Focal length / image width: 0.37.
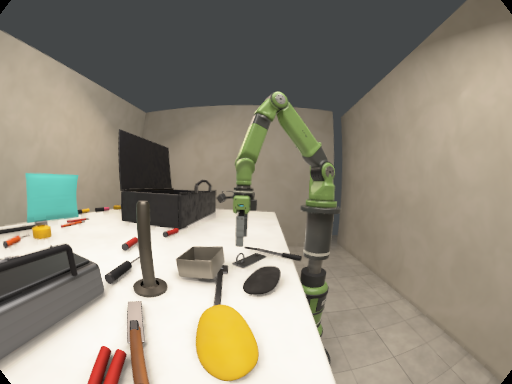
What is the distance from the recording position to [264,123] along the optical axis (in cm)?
60.2

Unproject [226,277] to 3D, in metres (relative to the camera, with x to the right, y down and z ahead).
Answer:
(-0.093, 0.270, 0.546)

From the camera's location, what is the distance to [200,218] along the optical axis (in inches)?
57.66

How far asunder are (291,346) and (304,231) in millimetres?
2973

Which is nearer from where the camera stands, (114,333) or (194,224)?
(114,333)

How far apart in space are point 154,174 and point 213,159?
1.602 metres

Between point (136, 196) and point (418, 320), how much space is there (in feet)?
7.813

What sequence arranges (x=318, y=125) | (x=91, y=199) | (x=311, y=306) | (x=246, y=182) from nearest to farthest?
1. (x=246, y=182)
2. (x=311, y=306)
3. (x=91, y=199)
4. (x=318, y=125)

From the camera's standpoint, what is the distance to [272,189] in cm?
311.3

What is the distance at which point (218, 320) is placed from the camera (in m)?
0.296

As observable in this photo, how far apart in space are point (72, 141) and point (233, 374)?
9.506 feet

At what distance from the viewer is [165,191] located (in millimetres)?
1769

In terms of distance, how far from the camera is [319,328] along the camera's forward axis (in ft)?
2.331

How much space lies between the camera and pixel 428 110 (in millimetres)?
1048

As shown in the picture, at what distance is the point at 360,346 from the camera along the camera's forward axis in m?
0.801

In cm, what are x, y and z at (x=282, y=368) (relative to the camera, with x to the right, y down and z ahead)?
(4.3, 28.6, 20.7)

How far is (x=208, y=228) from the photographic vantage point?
1.194m

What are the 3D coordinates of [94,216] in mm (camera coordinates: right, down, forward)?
(-1305, 198, 1113)

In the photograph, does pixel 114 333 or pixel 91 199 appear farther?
pixel 91 199

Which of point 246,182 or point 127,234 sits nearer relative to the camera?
point 246,182

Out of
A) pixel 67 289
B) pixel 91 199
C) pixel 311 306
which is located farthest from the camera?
pixel 91 199

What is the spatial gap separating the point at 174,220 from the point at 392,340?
1.723 meters

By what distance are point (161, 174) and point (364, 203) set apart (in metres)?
2.616
